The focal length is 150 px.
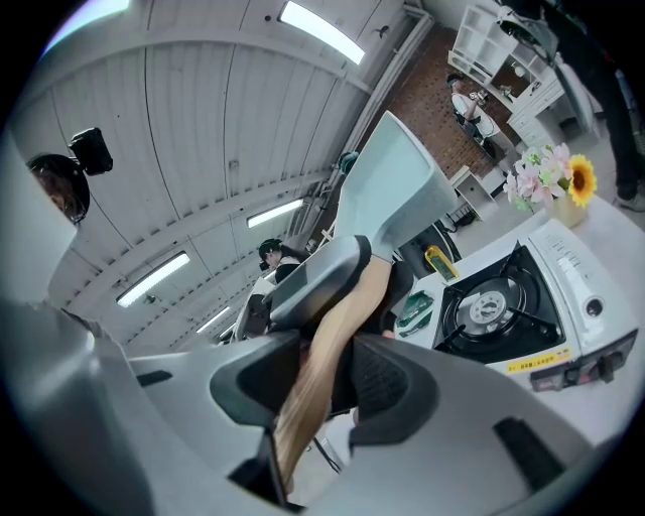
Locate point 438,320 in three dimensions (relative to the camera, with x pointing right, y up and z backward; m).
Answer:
(0.242, -0.136, -0.271)

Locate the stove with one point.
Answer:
[493,308]

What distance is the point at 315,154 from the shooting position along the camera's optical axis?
273.3 cm

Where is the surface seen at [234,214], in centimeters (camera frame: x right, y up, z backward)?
(-159.5, 76.3, -235.1)

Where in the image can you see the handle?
[329,352]

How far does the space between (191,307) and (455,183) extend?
6037mm

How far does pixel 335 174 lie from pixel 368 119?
132.0 cm

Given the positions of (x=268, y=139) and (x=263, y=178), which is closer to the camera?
(x=268, y=139)

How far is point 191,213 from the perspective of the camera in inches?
64.96

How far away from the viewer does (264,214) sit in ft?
7.85

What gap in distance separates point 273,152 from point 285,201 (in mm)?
1276

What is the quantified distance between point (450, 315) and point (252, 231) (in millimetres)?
3549

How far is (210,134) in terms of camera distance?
110.8 centimetres

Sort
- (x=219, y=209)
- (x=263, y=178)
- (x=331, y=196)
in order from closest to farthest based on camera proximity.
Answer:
(x=219, y=209)
(x=263, y=178)
(x=331, y=196)

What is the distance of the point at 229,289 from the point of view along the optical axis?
418.6cm

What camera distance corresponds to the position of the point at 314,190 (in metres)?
3.61

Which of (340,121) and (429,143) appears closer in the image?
(429,143)

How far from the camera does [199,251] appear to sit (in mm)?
2245

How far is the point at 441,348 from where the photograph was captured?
20.6 centimetres
